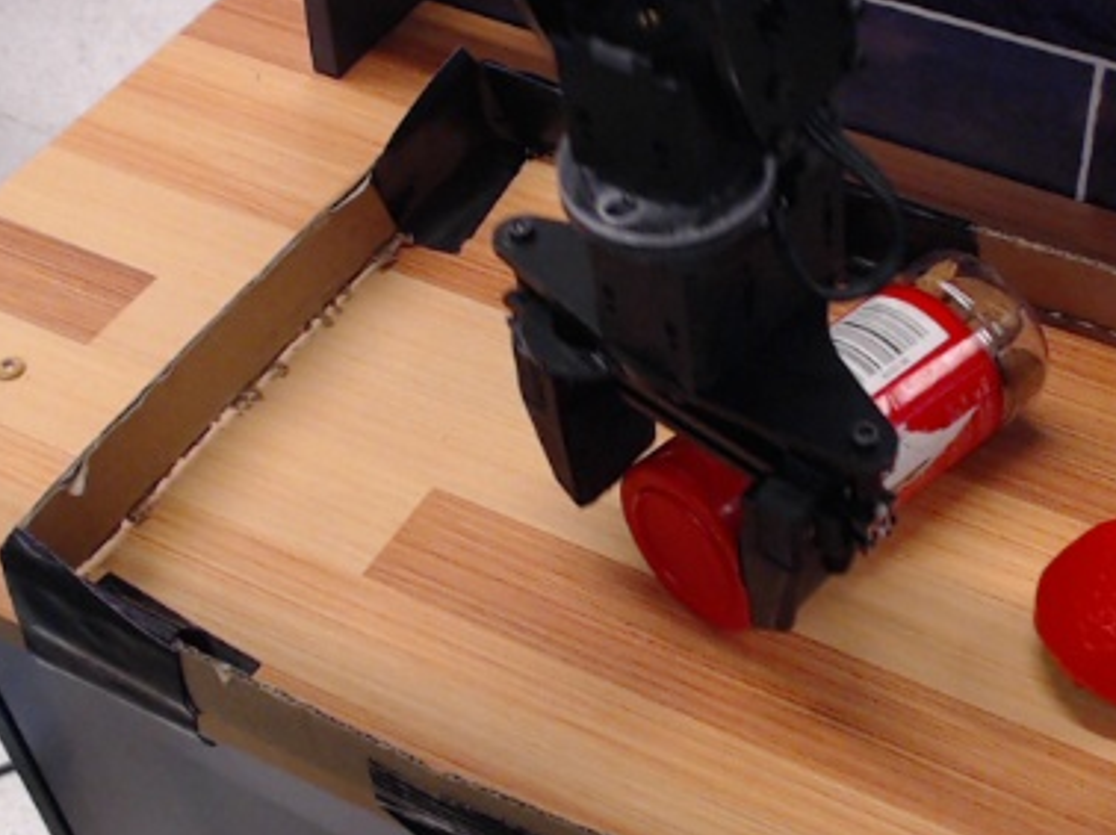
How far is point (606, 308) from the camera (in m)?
0.35
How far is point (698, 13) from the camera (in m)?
0.30
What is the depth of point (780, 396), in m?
0.35
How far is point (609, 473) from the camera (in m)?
0.42
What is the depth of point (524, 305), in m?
0.39
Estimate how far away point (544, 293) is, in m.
0.38
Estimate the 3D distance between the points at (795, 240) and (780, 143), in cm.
3.8
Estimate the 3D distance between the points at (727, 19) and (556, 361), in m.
0.12
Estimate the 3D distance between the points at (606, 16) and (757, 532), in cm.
11.1
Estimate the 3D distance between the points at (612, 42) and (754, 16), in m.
0.03
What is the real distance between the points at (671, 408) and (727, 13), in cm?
11.5
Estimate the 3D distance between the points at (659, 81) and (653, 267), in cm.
4.5
